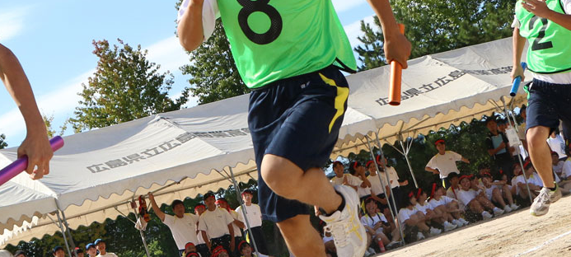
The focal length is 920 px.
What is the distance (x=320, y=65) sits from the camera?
5007 mm

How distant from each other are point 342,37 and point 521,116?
681 inches

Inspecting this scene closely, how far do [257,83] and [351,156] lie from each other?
679 inches

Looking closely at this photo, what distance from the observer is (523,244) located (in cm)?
705

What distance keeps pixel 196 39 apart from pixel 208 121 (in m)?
11.0

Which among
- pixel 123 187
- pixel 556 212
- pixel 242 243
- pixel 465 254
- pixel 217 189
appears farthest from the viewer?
pixel 217 189

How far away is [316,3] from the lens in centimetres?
506

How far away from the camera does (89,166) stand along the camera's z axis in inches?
539

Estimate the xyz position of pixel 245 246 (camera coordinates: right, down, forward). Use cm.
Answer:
(-67, 198, 1541)

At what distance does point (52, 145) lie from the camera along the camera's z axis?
3.99 metres

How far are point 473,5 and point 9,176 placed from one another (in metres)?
35.5

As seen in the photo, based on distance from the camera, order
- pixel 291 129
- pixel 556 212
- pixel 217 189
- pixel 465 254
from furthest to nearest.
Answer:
pixel 217 189 > pixel 556 212 > pixel 465 254 > pixel 291 129

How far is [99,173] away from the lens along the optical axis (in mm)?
13504

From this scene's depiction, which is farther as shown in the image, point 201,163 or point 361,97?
point 361,97

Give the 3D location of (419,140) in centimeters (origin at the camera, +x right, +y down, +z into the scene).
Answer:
(475, 43, 3374)

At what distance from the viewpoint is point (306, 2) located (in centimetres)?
502

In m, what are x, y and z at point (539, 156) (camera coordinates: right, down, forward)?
(2.15, 0.24, 8.18)

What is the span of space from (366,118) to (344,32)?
431 inches

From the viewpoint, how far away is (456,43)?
1478 inches

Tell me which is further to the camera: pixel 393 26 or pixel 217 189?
pixel 217 189

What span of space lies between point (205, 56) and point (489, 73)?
18.4 m

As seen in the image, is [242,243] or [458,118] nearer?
[242,243]

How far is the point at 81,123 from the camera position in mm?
34043
